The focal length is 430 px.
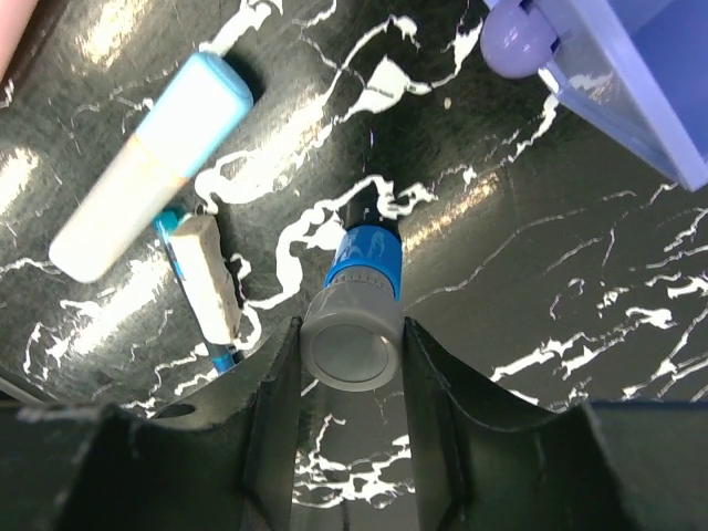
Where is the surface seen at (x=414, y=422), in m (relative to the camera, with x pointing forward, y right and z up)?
(0.113, 0.015, -0.040)

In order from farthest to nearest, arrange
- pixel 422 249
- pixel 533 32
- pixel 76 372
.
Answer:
pixel 76 372, pixel 422 249, pixel 533 32

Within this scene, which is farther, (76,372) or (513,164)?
(76,372)

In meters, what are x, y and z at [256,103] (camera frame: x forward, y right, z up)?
(0.156, -0.037, 0.060)

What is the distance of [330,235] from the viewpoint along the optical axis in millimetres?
183

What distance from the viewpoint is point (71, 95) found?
15.8 cm

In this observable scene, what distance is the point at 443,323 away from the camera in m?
0.20

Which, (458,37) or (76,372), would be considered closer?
(458,37)

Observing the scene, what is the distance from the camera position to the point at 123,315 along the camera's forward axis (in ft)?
0.70

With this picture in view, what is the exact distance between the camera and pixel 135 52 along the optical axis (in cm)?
14.9

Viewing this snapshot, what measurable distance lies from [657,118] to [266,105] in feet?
0.40

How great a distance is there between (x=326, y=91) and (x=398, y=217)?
0.06m

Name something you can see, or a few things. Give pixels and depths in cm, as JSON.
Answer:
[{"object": "stubby marker", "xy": [365, 260], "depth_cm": 15.1}, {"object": "purple bin", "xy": [642, 77], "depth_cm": 7.4}, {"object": "light-blue marker", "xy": [149, 166], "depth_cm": 15.4}]

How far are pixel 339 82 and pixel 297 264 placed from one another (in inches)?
3.08

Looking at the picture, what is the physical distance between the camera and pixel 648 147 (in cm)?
9.1

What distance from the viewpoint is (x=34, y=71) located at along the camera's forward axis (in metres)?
0.15

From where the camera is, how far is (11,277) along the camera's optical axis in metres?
0.21

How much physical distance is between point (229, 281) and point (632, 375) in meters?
0.20
